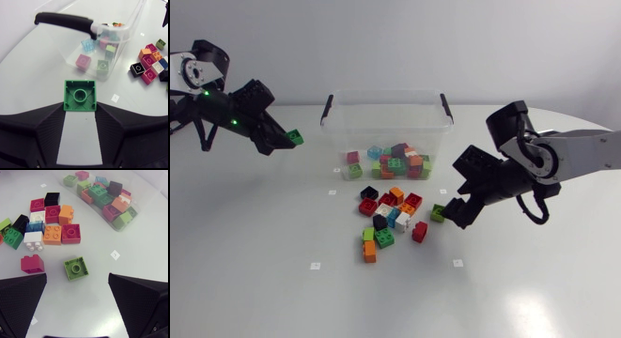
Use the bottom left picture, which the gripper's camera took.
At what distance from the camera does the lime brick at 76,268 appear?
1) 11.7 centimeters 2) 17.0 centimeters
2
Need depth of pixel 153,204 from the camera.
1) 44.5 centimeters 2) 29.3 centimeters
2
At what distance from the camera does pixel 104,269 appear?
1) 194.5 centimeters 2) 89.5 centimeters 3) 19.0 centimeters 4) 41.2 centimeters
3
